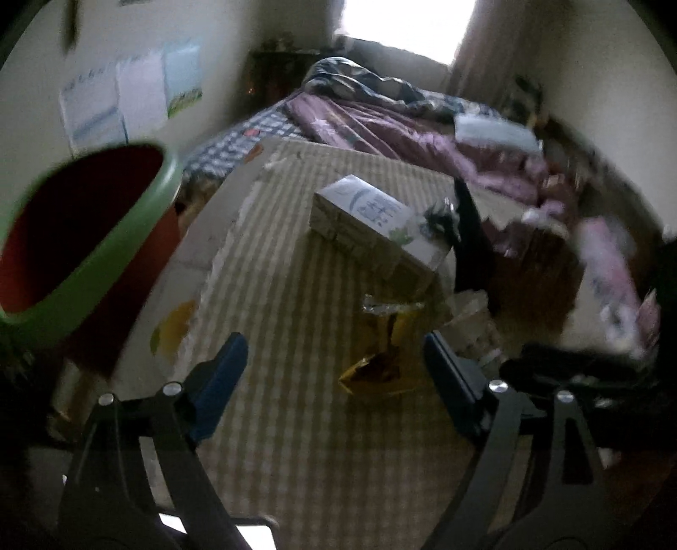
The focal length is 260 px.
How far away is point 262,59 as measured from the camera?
6.624 feet

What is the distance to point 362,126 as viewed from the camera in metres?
1.091

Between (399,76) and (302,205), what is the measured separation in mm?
2736

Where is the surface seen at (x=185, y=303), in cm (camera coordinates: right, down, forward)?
(-10.7, 2.7, 16.0)

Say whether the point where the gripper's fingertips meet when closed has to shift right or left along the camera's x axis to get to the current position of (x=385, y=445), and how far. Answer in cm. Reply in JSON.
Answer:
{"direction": "right", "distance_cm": 2.9}

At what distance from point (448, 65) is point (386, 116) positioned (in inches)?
64.20

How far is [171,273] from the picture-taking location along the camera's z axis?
6.80 inches

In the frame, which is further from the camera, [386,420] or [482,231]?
[482,231]

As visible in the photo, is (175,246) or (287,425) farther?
(175,246)

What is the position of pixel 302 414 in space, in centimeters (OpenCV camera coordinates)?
(-2.0, 8.6, 13.2)

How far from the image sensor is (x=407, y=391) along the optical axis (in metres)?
0.149

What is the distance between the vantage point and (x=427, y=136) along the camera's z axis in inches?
42.88

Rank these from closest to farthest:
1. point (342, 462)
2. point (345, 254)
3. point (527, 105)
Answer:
point (342, 462) → point (345, 254) → point (527, 105)

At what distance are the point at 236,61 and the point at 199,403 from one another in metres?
2.654

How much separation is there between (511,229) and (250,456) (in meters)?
0.269

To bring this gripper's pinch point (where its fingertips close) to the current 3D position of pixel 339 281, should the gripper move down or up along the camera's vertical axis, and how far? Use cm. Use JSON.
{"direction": "up", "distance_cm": 2.3}

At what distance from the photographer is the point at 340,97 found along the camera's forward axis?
1.309 metres

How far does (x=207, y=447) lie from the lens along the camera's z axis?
0.107m

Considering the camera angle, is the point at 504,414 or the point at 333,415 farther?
the point at 333,415

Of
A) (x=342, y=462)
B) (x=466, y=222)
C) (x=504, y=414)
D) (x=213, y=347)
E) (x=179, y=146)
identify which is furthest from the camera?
(x=179, y=146)

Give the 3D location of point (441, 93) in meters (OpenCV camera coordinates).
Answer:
(1.076, -1.770, 2.101)

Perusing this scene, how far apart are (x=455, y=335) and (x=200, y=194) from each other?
83.2 centimetres

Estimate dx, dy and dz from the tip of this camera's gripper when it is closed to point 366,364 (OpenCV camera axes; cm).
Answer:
(1.7, 2.2, 0.9)

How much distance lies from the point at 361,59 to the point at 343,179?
2.726 m

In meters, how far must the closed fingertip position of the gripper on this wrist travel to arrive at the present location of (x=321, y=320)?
0.043

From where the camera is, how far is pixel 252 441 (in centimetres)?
11.6

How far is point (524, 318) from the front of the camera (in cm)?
20.2
